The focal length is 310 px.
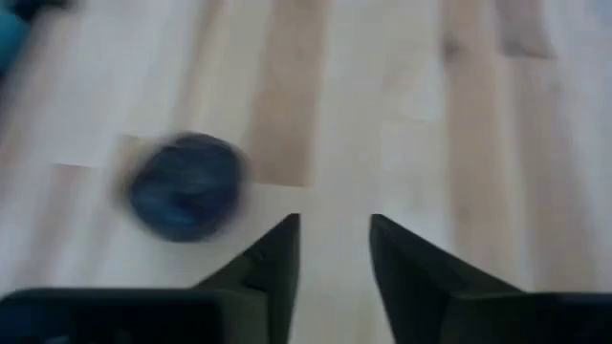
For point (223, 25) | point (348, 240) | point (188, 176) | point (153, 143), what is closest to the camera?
point (188, 176)

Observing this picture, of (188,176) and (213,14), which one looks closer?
(188,176)

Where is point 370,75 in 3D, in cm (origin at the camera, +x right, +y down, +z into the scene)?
(4.5, -7.2, 22.4)

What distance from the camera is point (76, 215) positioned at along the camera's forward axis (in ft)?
0.641

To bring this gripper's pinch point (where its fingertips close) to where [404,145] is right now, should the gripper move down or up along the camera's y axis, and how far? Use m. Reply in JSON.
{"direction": "up", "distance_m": 0.038}

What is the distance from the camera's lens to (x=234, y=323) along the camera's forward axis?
0.041 meters

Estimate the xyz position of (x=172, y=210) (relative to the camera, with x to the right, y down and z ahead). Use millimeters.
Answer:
(-62, 16, 142)

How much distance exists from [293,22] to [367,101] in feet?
0.296

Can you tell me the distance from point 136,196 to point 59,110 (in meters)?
0.142

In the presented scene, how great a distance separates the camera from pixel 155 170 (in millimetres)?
142

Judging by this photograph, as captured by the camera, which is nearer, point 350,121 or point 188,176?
point 188,176

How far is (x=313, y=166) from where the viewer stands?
202 millimetres

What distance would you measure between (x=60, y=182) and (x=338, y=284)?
19.0cm

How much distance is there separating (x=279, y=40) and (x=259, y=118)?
2.68 inches

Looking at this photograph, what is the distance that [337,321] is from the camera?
17.1cm

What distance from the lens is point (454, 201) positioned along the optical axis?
0.192 m

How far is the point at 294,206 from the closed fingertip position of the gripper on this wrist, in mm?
86

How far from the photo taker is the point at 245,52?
234mm

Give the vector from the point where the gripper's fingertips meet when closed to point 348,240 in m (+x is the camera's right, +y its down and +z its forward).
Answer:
(0.014, 0.020, 0.076)

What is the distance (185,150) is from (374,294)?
0.127 m

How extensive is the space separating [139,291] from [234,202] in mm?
136

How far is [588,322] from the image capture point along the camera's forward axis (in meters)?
0.037

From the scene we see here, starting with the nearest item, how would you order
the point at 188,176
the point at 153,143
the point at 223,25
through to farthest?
the point at 188,176 → the point at 153,143 → the point at 223,25

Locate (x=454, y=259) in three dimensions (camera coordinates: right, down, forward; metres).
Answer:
(0.034, 0.020, 0.072)

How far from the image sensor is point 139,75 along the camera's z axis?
230 mm

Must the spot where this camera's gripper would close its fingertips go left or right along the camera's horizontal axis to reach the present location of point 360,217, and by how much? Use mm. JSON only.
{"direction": "right", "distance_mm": 22}
